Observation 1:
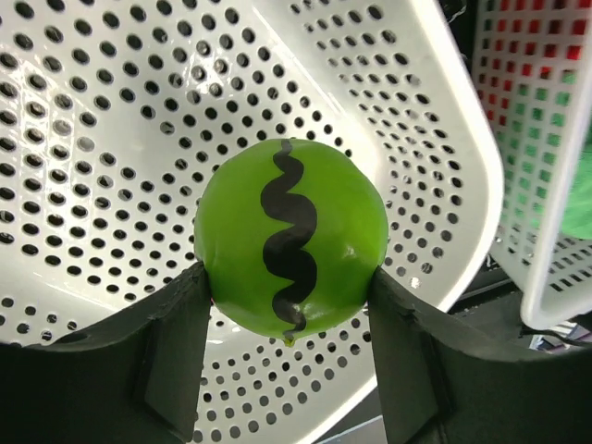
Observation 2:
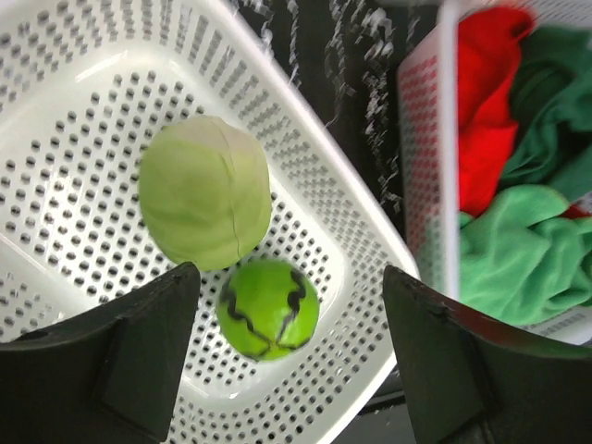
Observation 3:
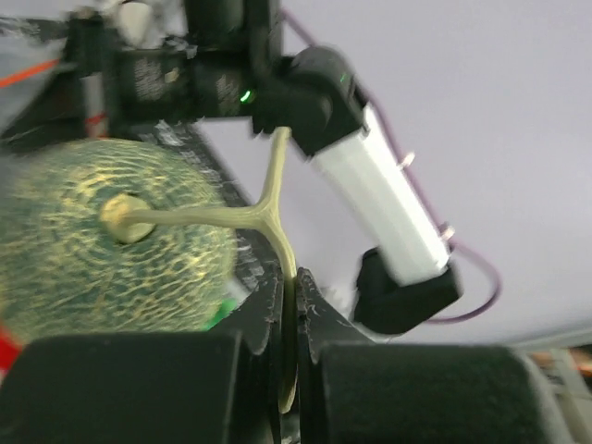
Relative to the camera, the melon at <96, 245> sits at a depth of 0.15 metres.
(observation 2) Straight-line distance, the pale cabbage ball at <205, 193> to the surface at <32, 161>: 0.14 metres.
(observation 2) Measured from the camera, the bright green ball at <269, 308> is 0.27 metres away.
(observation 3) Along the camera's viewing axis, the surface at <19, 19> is 0.55 metres out.
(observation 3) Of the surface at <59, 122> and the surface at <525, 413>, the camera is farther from the surface at <59, 122>.
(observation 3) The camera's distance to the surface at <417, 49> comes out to 0.59 metres.
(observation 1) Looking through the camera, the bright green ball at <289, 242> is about 0.12 metres away.
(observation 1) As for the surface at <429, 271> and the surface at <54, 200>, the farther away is the surface at <429, 271>.
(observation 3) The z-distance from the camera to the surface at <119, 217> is 0.15 metres.
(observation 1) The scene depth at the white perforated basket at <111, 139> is 0.18 metres.
